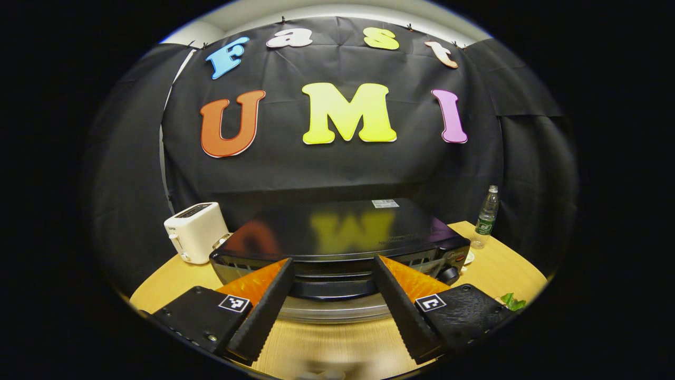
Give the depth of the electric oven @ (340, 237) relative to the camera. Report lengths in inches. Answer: 7.6 in
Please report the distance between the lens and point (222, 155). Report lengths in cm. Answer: 48.2 cm
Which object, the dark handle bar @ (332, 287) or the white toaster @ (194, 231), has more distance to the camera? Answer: the white toaster
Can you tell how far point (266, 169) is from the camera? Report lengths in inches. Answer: 19.9 in
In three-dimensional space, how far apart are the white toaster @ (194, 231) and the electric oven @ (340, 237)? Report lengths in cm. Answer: 37.8 cm
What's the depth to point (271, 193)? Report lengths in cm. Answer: 52.2 cm
